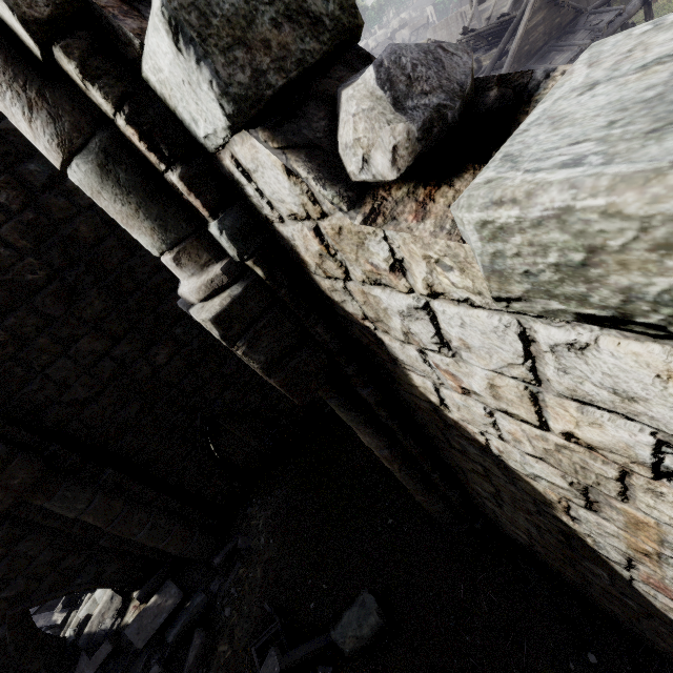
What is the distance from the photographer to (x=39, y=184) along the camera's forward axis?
527 cm

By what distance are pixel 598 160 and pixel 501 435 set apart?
1.98m

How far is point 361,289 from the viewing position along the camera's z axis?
2.00 meters

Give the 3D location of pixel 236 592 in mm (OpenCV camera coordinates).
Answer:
(-2135, 5442, 7152)

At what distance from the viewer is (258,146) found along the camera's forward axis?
152cm

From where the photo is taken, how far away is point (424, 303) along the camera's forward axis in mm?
1613

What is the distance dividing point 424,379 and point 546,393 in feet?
3.47

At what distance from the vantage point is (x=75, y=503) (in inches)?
241

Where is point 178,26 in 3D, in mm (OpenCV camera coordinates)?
(-581, -1137, 1235)

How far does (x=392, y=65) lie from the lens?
4.06 ft

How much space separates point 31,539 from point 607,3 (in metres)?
40.7

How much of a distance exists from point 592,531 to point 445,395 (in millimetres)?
1482

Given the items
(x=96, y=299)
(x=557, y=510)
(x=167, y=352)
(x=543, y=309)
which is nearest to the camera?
(x=543, y=309)

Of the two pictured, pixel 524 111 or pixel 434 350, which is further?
pixel 434 350

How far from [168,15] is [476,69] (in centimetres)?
3748

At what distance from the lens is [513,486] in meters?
3.02

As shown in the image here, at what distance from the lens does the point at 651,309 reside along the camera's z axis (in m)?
0.82

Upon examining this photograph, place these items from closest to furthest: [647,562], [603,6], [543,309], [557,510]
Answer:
[543,309] < [647,562] < [557,510] < [603,6]

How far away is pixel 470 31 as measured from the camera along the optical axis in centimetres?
2567

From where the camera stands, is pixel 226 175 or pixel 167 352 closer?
pixel 226 175

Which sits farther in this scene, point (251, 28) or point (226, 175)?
point (226, 175)

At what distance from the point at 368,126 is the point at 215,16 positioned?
72 cm

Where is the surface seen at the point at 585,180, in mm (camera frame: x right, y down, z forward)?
(543, -341, 735)
